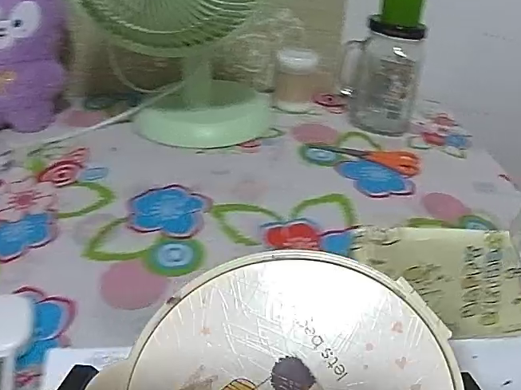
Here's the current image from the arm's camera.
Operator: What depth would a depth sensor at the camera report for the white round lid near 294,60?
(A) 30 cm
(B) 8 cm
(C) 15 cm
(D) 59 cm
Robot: (D) 59 cm
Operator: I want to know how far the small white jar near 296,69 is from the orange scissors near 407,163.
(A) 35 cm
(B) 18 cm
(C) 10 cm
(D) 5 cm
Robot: (B) 18 cm
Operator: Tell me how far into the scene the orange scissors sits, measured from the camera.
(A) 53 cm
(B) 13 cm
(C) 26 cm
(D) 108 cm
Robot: (A) 53 cm
